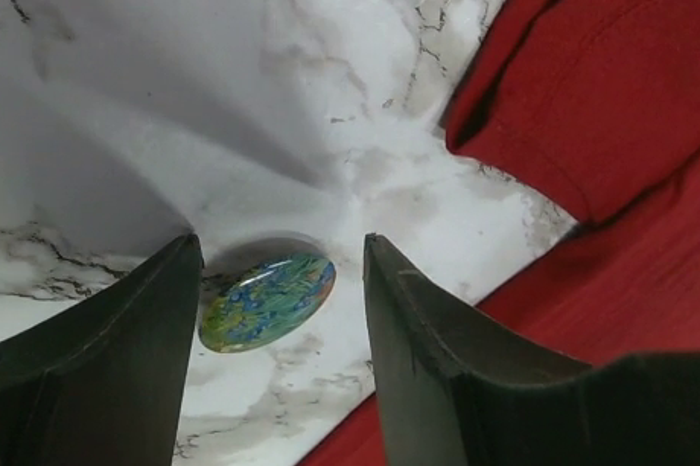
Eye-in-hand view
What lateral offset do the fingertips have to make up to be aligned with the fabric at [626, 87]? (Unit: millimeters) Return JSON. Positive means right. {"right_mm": 101}
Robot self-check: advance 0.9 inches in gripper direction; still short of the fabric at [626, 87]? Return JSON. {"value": true}
